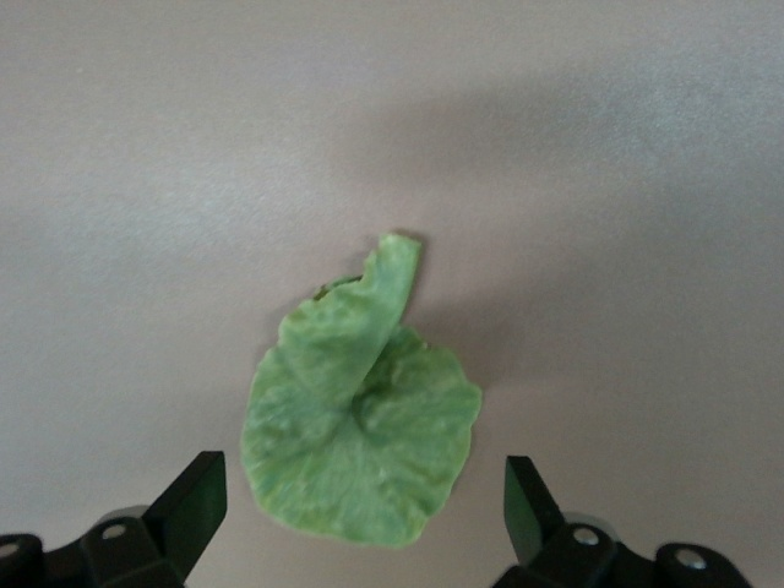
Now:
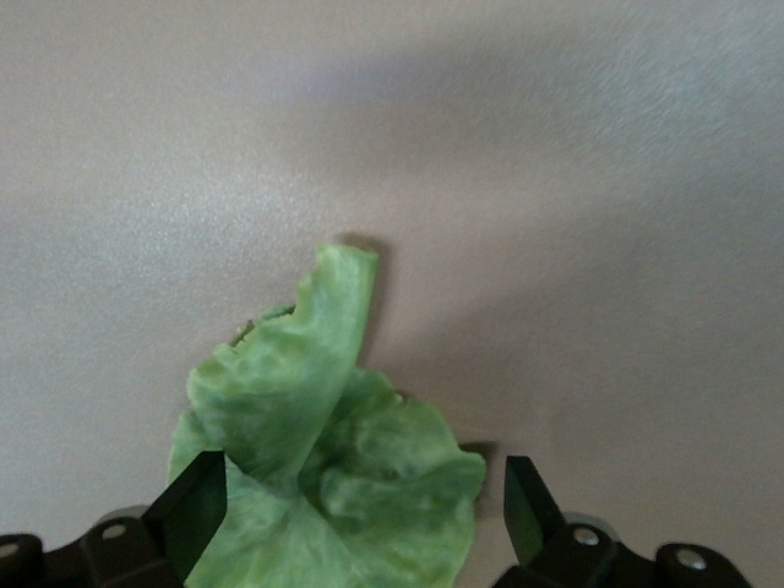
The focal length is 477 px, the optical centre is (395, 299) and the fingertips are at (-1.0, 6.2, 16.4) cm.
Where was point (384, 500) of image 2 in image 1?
[407, 421]
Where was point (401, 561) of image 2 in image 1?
[415, 468]
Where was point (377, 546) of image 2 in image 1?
[399, 456]
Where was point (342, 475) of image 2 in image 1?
[378, 401]
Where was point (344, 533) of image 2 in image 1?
[376, 444]
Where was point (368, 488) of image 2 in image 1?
[397, 411]
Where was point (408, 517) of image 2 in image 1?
[423, 435]
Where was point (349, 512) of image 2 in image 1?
[381, 430]
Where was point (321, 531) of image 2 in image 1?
[359, 442]
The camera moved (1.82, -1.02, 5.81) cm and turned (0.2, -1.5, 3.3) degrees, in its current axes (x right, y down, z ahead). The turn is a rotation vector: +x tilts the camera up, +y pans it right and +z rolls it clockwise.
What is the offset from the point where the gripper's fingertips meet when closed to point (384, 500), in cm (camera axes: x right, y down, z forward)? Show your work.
In image 1: (407, 421)
Lens distortion: small
Without the rotation = (407, 421) rotated by (-0.2, 1.5, -3.3) degrees = (427, 422)
Shift in y = 422 − 500 = -78 px
Pixels from centre = 422 − 299 = 123 px
Depth = (focal length × move down − pixels from centre × move ahead) / shift = (477 × (-1.02) − 123 × 5.81) / (-78) = (-486.54 − 714.63) / (-78) = -1201.17 / (-78) = 15.4 cm
Right of the camera = (x − centre x) × depth / focal length = (384 − 395) × 15.4 / 477 = -0.4 cm
Down from the camera = (y − centre y) × depth / focal length = (500 − 299) × 15.4 / 477 = 6.5 cm
From the fingertips = (right, down, depth) − fingertips = (-0.4, 6.5, 15.4) − (-1.0, 6.2, 16.4) = (0.6, 0.3, -1.0) cm
Between the fingers? yes
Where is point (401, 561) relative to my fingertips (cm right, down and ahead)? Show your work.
In image 1: (415, 468)
Lens distortion: small
Without the rotation = (415, 468) rotated by (-0.2, 1.5, -3.3) degrees = (437, 468)
Shift in y = 468 − 561 = -93 px
Pixels from centre = 468 − 299 = 169 px
Depth = (focal length × move down − pixels from centre × move ahead) / shift = (477 × (-1.02) − 169 × 5.81) / (-93) = (-486.54 − 981.89) / (-93) = -1468.43 / (-93) = 15.8 cm
Right of the camera = (x − centre x) × depth / focal length = (401 − 395) × 15.8 / 477 = 0.2 cm
Down from the camera = (y − centre y) × depth / focal length = (561 − 299) × 15.8 / 477 = 8.7 cm
From the fingertips = (right, down, depth) − fingertips = (0.2, 8.7, 15.8) − (-1.0, 6.2, 16.4) = (1.2, 2.5, -0.6) cm
Between the fingers? no
